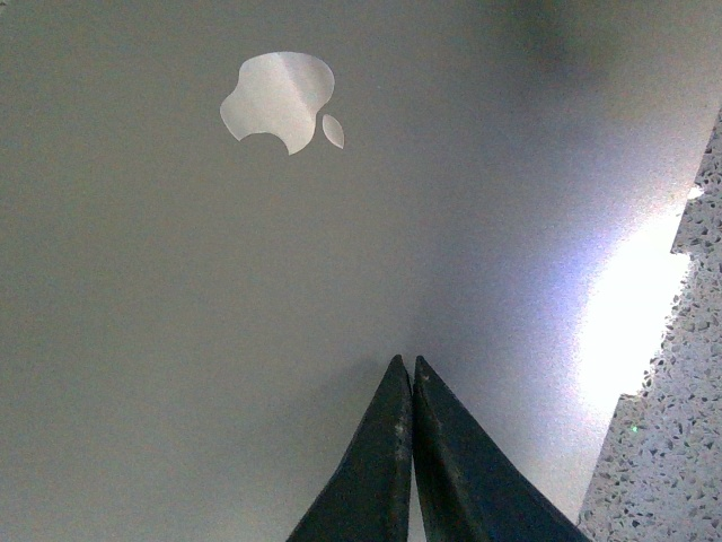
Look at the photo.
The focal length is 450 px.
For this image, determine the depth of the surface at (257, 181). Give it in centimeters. 10.6 centimeters, roughly.
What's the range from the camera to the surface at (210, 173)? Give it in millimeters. About 108 millimeters.
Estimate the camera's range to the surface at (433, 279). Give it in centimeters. About 9.8 centimeters from the camera.
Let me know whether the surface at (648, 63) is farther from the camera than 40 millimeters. Yes
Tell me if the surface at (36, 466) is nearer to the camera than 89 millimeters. No
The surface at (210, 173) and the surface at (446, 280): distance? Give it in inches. 2.4 inches
